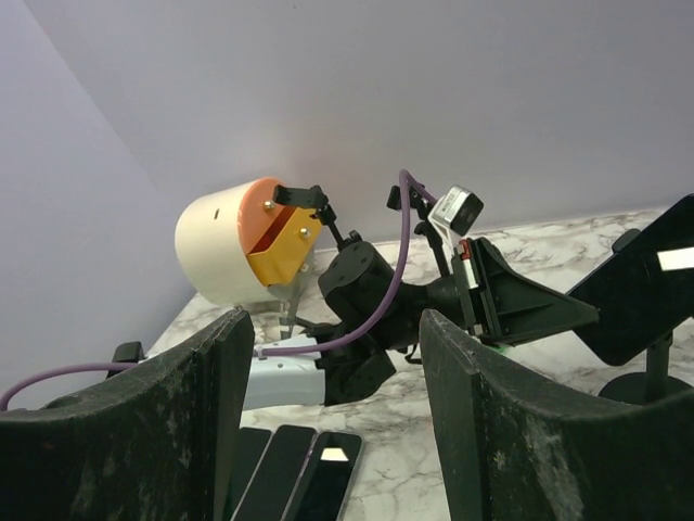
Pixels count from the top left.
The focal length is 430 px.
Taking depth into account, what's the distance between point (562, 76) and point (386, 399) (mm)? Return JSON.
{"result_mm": 565}
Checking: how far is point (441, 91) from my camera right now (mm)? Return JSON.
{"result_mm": 727}
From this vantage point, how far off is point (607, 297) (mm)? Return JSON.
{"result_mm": 356}
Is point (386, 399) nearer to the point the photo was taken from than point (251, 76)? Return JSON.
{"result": true}
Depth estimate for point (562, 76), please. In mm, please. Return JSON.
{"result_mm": 657}
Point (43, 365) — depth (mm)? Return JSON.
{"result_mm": 820}
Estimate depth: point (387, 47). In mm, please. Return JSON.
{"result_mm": 707}
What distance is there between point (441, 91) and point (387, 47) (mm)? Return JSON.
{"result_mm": 118}
